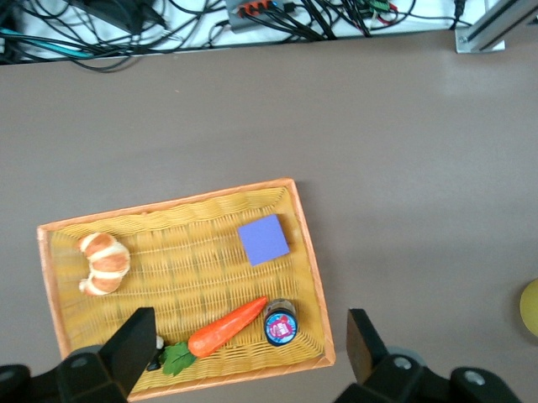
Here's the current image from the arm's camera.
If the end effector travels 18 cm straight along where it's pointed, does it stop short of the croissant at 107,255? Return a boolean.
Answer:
True
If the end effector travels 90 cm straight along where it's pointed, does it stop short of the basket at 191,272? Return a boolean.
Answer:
False
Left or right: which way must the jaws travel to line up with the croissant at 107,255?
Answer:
left
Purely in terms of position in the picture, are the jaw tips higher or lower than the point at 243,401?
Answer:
Higher
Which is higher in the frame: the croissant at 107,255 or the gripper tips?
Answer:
The croissant at 107,255
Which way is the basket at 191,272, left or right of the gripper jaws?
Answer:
left
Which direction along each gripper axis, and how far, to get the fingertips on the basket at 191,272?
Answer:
Left 12.3 cm / down 8.2 cm / forward 36.8 cm
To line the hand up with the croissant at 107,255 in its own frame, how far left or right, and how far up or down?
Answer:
Left 24.1 cm / down 4.4 cm
